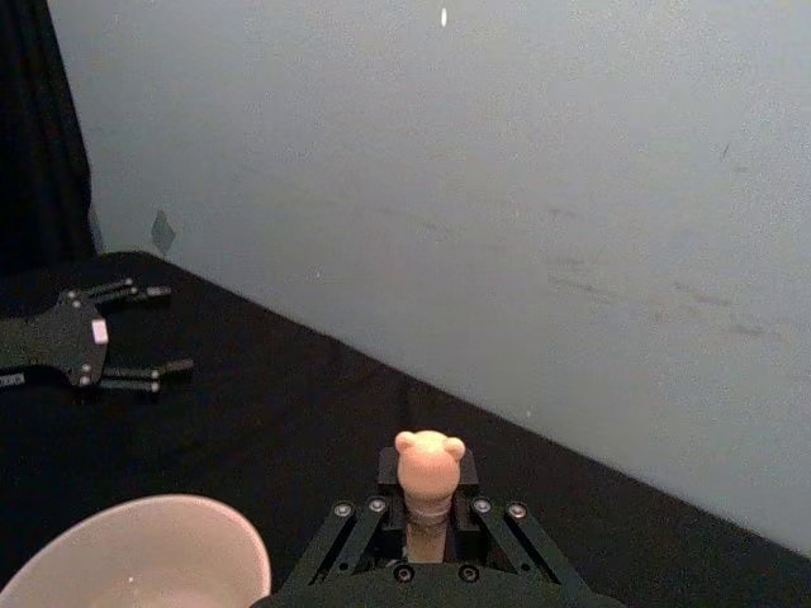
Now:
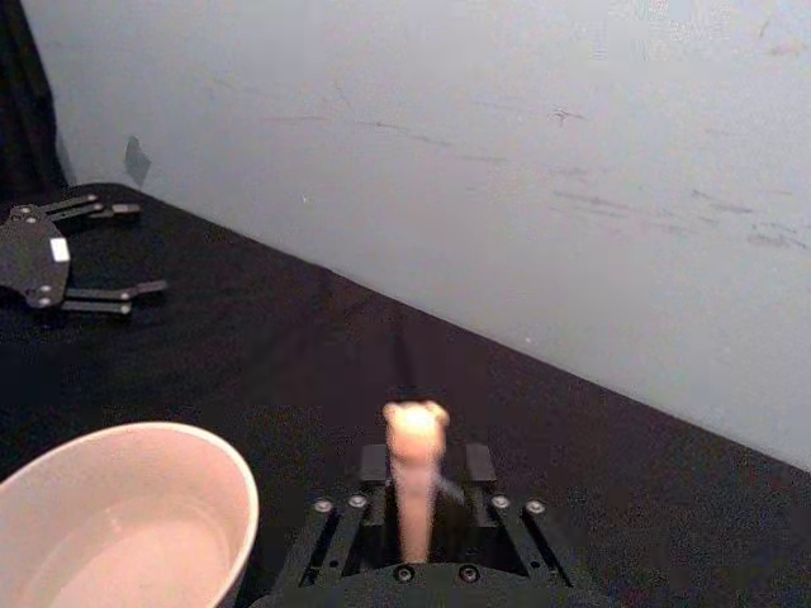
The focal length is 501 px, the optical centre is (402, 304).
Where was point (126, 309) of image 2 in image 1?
[155, 387]
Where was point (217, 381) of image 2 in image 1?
[231, 451]
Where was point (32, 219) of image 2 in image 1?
[77, 303]
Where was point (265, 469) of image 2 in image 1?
[275, 540]
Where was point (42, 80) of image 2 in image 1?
[82, 158]
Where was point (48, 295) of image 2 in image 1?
[88, 374]
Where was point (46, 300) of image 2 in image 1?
[85, 379]
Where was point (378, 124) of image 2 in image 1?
[388, 211]
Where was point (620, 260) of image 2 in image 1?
[611, 342]
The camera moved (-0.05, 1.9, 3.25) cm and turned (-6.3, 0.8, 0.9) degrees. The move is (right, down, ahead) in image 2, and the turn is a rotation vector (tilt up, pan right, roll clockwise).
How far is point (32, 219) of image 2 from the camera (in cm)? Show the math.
Match in image 1: (77, 303)
Lens distortion: small
Corrected for the turn = (77, 303) rotated by (6.3, -0.8, -0.9) degrees = (65, 253)
Disparity in y = 253 - 219 = 34 px
Pixels from centre = 253 - 304 = -51 px
Depth = (focal length × move down - pixels from centre × move ahead) / disparity = (501 × 1.9 - (-51) × 3.25) / 34 = (951.9 - (-165.75)) / 34 = 1117.65 / 34 = 32.9 cm
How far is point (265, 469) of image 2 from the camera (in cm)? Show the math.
Match in image 1: (275, 540)
Lens distortion: small
Corrected for the turn = (275, 540) rotated by (6.3, -0.8, -0.9) degrees = (276, 478)
Disparity in x = 276 - 265 = 11 px
Pixels from centre = 276 - 402 = -126 px
Depth = (focal length × move right - pixels from centre × move ahead) / disparity = (501 × (-0.05) - (-126) × 3.25) / 11 = (-25.05 - (-409.5)) / 11 = 384.45 / 11 = 34.9 cm
